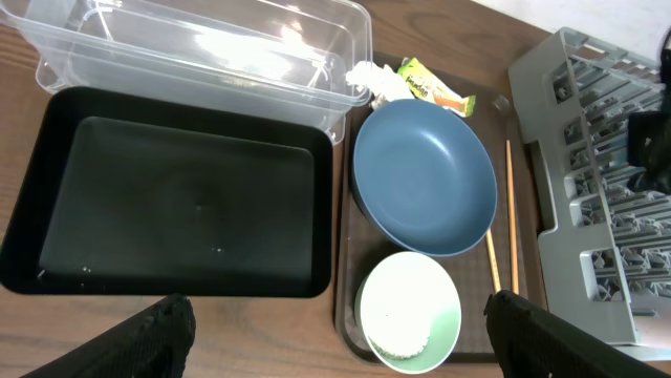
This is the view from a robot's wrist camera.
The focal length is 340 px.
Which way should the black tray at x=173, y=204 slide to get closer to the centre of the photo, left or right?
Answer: right
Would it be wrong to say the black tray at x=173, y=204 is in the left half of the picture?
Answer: no
